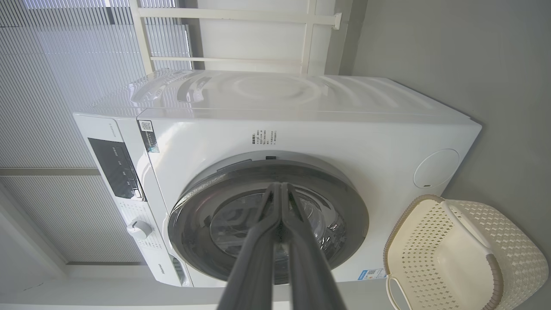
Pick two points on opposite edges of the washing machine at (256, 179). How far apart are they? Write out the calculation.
Actual span ≈ 79.5 cm
Edges: (102, 176), (447, 184)
Span in pixels = √((447 - 102)² + (184 - 176)²) = 345 px
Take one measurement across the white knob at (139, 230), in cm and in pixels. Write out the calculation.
Actual span ≈ 5.4 cm
Edges: (131, 221), (146, 237)
Span in pixels = √((146 - 131)² + (237 - 221)²) = 22 px
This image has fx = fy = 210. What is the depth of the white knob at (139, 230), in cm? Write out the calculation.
Distance = focal length · actual span / span in pixels = 210 · 5.4 / 22 = 51.5 cm
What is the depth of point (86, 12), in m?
1.077
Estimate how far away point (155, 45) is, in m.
1.130
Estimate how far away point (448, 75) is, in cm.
53.1
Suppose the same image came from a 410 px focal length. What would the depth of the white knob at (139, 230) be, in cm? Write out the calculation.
Distance = focal length · actual span / span in pixels = 410 · 5.4 / 22 = 100.6 cm
